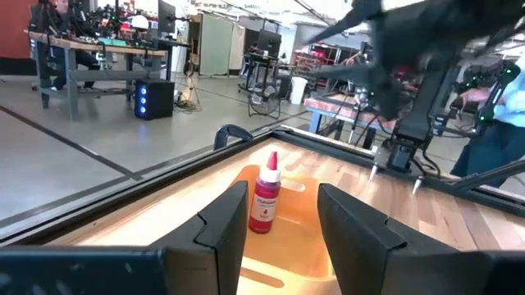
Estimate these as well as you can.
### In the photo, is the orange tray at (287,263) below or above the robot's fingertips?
below

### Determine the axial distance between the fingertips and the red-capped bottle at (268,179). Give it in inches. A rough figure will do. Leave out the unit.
9

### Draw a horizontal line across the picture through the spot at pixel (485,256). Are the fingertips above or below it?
above

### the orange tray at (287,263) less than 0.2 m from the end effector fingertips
no

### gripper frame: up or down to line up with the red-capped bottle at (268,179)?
down

